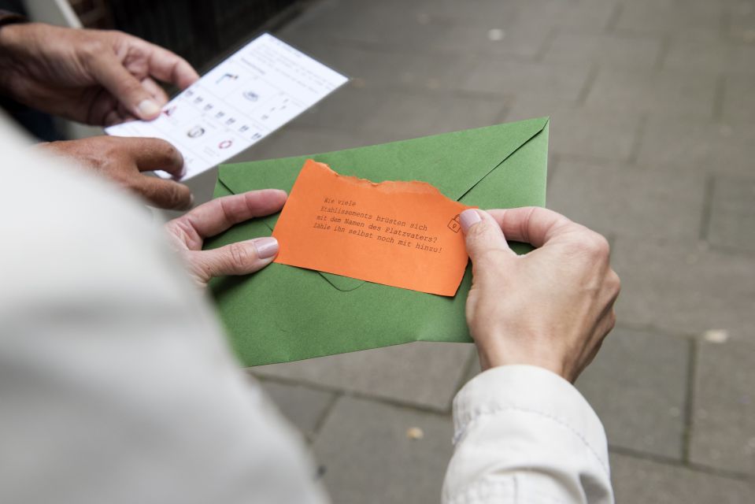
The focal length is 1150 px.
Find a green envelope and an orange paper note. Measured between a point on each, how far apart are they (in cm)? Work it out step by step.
Green envelope: at (358, 304), depth ≈ 70.6 cm
Orange paper note: at (373, 231), depth ≈ 72.1 cm
Offset in the image plane ≈ 4.6 cm
Depth offset = 72.1 − 70.6 = 1.5 cm
Distance = √(offset in the image plane² + depth offset²) = √(4.6² + 1.5²) = 4.8 cm
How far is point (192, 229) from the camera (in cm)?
74.5
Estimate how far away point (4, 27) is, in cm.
89.0
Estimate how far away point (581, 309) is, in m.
0.655
